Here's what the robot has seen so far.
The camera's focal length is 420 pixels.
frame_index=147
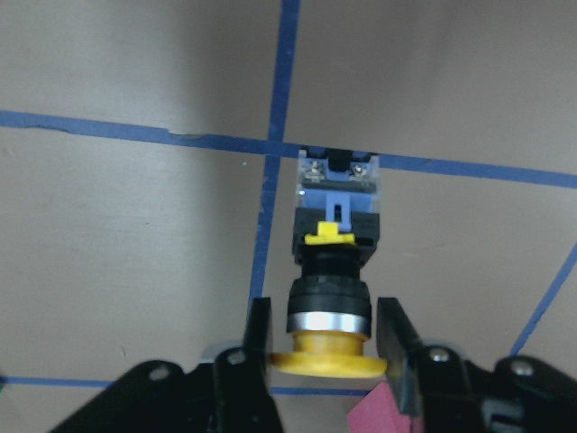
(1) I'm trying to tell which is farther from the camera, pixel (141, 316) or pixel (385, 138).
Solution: pixel (141, 316)
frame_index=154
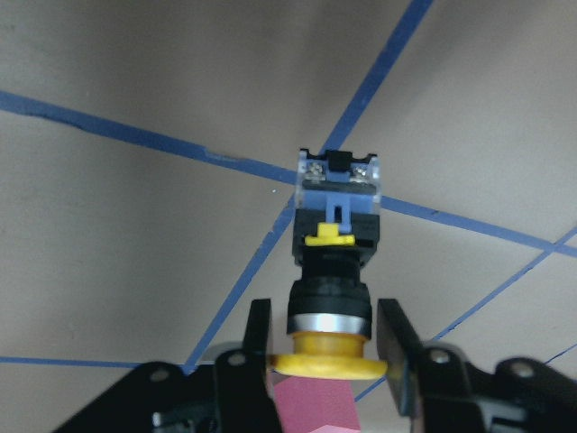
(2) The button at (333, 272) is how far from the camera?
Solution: approximately 5.5 in
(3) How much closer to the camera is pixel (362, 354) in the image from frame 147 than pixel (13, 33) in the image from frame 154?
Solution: 1.1 in
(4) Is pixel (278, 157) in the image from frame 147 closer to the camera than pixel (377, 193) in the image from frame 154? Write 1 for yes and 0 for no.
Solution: 0
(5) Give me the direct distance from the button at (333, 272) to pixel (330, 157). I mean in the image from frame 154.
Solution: approximately 1.6 in
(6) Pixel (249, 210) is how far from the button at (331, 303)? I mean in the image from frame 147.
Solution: approximately 6.2 in
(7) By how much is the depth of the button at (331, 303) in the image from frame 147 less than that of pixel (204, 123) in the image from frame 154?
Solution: 2.9 in
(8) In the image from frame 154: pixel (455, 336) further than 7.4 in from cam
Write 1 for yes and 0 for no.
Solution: 1
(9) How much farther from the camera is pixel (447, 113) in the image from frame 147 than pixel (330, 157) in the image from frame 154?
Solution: 4.2 in
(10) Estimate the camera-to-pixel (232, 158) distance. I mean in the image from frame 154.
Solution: approximately 9.0 in
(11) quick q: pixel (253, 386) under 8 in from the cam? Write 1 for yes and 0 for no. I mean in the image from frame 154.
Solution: 1
